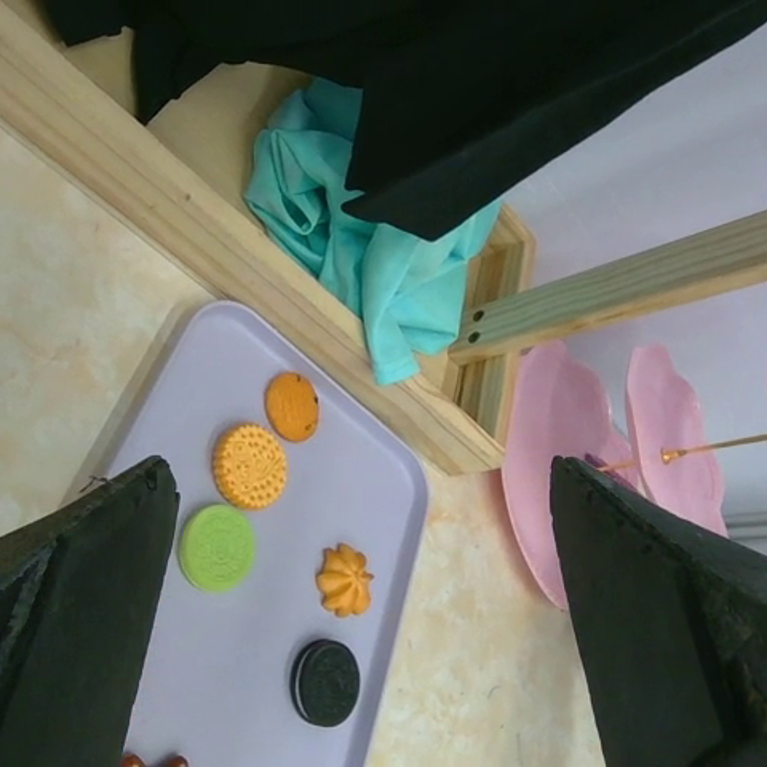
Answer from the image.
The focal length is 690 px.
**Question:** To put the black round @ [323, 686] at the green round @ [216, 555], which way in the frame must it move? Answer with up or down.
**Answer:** up

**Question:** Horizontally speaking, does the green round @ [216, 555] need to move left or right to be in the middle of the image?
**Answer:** right

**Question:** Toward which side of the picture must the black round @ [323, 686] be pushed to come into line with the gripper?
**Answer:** right

